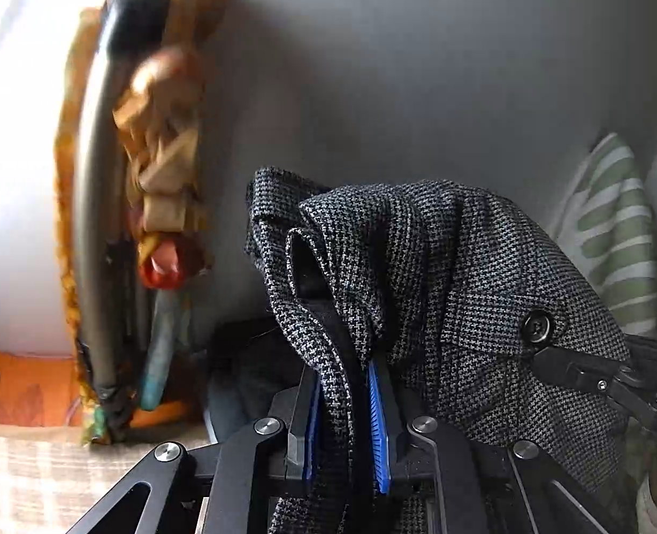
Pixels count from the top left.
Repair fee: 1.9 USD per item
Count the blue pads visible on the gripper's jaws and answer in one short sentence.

There are two blue pads visible.

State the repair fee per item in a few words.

1.9 USD

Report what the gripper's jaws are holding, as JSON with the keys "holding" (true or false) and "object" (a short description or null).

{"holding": true, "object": "black and white woven garment"}

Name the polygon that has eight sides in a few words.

An octagon

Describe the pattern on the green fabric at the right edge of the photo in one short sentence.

It has green and pale stripes.

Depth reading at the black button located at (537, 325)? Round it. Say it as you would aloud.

Thirteen centimetres.

